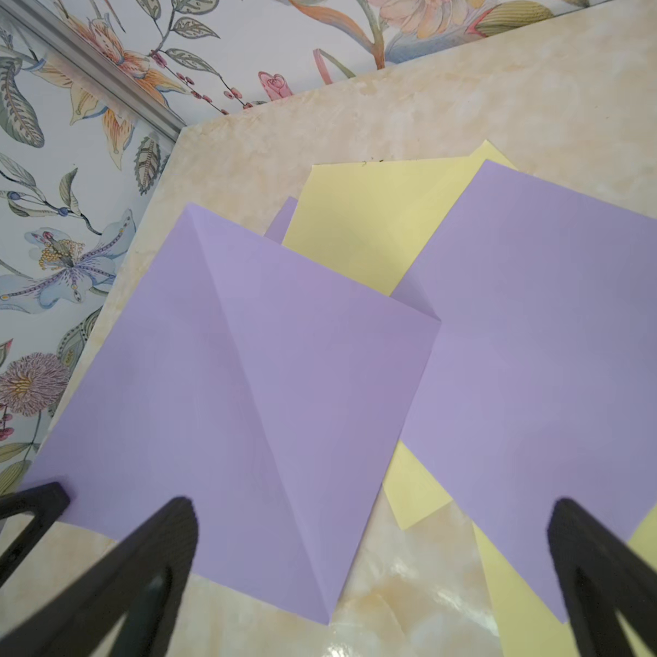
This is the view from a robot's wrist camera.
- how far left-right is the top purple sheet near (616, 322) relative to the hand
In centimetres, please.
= right: 13.9
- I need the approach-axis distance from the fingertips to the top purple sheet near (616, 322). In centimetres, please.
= 12.7
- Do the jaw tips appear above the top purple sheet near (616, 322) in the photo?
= no
